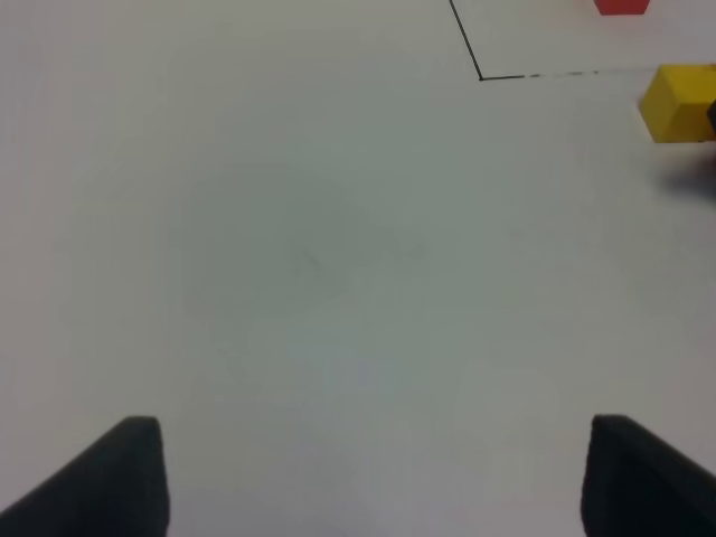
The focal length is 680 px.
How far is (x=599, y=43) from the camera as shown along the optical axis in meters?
0.557

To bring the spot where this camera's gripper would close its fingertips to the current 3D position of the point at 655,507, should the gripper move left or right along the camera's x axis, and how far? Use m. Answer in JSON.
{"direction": "right", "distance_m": 0.038}

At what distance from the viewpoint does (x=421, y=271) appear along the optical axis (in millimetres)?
414

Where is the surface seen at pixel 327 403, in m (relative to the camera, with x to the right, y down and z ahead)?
(-0.020, 0.069, 0.360)

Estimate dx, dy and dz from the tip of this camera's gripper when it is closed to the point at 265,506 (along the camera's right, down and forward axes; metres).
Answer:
(-0.050, 0.081, 0.203)

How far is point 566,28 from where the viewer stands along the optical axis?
1.854 ft

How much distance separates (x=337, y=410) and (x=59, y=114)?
0.285m

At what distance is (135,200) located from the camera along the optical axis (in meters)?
0.429

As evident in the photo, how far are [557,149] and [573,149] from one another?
0.011 meters

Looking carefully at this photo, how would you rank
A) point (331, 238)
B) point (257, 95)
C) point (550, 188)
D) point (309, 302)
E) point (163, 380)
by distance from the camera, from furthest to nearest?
point (257, 95)
point (550, 188)
point (331, 238)
point (309, 302)
point (163, 380)

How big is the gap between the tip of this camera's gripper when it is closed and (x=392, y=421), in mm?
238

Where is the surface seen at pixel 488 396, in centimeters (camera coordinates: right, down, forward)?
(6.7, 6.7, 36.9)

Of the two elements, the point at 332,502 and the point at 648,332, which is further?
the point at 648,332

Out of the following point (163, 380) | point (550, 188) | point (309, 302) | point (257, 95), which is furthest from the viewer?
point (257, 95)

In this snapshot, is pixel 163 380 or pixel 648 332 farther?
pixel 648 332

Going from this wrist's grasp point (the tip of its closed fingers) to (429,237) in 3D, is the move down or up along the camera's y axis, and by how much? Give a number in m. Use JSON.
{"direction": "up", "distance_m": 0.052}

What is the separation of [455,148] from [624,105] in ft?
0.466

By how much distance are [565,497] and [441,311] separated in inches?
4.70

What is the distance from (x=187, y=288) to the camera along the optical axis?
1.296 feet

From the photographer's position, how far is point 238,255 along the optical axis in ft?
1.349

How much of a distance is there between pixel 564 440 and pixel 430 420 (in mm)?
71

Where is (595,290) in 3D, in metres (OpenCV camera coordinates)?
(0.141, 0.011, 0.416)

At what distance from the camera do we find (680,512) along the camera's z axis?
0.094 meters

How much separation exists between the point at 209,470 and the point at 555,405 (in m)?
0.184

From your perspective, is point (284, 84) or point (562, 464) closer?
point (562, 464)

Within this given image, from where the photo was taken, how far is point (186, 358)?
1.209ft

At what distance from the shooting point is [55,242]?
1.332ft
